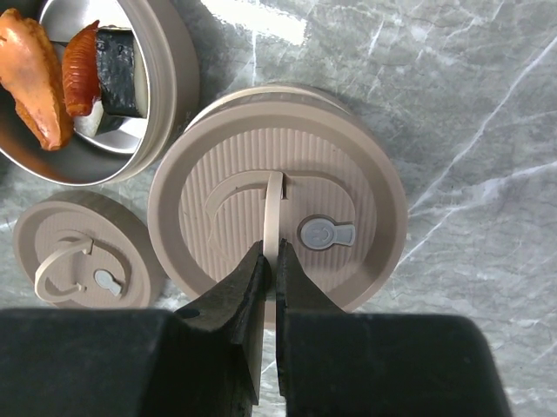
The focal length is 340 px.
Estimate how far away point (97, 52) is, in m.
0.16
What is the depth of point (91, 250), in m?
0.25
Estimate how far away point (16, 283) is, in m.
0.31
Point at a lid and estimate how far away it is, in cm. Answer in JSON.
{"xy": [339, 208], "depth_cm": 14.8}
